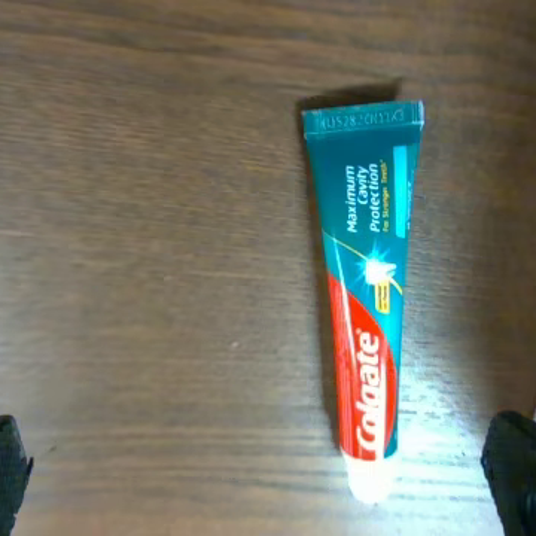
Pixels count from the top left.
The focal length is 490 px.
Which way should the gripper move sideways to back away from the white cap @ (372, 475), right or left, from the camera's view?
Answer:
left
If you rotated this photo by 180 degrees, would the toothpaste tube be the higher of the two, compared with the white cap @ (372, 475)?
Answer:
no
Suppose a half-photo thumbnail must exclude the white cap @ (372, 475). Which half, right or left, should it show?
Answer:
left
